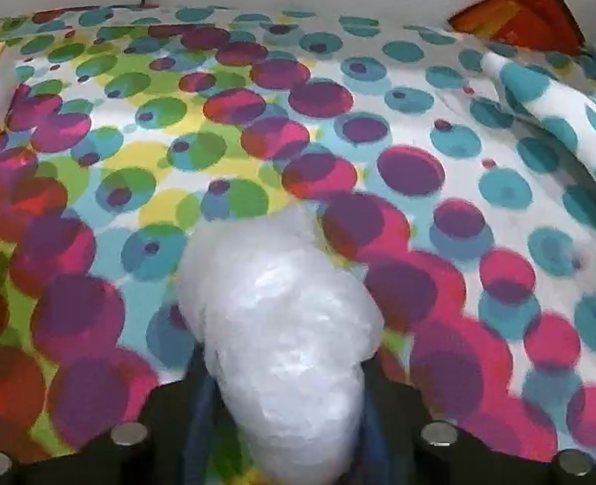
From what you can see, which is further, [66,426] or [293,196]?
[293,196]

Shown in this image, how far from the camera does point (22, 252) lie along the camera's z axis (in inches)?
5.90

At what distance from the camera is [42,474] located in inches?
2.66

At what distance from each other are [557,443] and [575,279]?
0.211 feet

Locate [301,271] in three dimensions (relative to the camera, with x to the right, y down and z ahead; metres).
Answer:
(0.001, 0.006, 0.102)

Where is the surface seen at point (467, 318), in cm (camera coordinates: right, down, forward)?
(5.5, 2.5, 14.0)

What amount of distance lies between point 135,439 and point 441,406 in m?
0.086

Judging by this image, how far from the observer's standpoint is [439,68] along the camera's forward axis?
0.232 m

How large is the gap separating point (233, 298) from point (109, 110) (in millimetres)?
149

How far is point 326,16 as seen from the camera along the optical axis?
10.38 inches

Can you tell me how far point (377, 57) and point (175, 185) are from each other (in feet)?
0.449

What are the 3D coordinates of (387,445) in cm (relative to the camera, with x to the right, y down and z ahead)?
(1.6, 3.7, 7.7)

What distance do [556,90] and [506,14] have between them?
0.106 metres

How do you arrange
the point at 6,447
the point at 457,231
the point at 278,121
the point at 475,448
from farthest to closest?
1. the point at 278,121
2. the point at 457,231
3. the point at 6,447
4. the point at 475,448

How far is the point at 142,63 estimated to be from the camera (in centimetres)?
22.8

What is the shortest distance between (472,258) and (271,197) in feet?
0.252

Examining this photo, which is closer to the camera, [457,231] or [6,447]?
[6,447]

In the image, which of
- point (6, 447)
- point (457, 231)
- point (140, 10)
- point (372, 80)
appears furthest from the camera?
point (140, 10)

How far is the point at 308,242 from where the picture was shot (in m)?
0.109

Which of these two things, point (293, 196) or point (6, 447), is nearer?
point (6, 447)

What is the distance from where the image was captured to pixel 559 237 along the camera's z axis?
0.530 ft

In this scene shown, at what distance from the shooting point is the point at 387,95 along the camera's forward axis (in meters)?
0.213

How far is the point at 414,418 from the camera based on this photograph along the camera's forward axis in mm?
85
